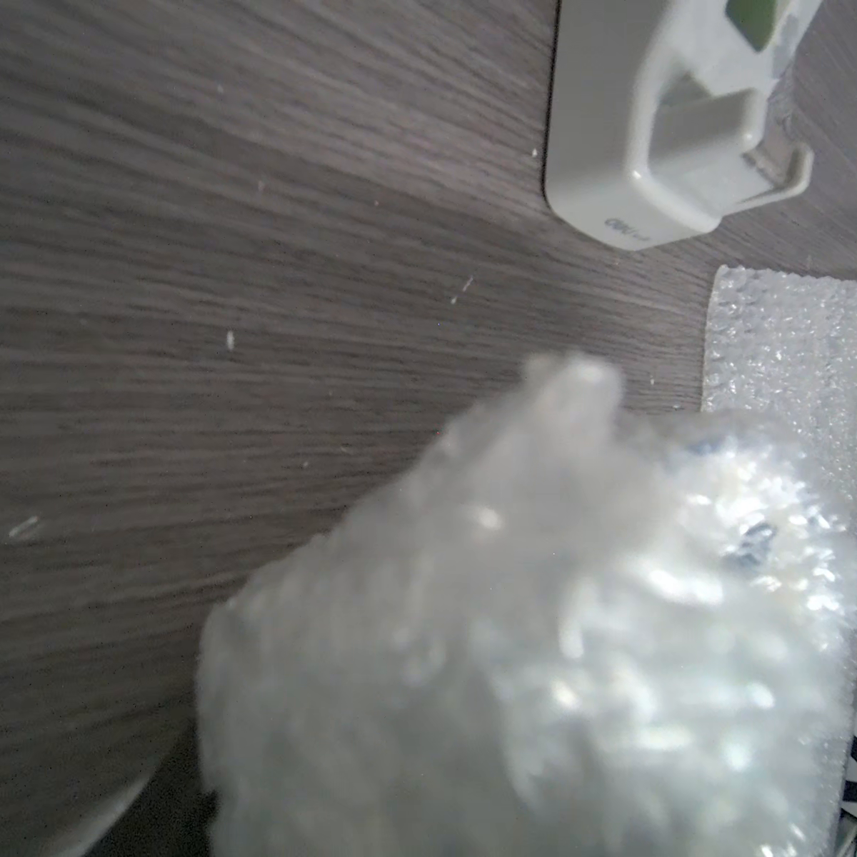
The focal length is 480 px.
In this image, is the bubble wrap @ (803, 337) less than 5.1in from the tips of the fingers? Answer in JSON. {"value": false}
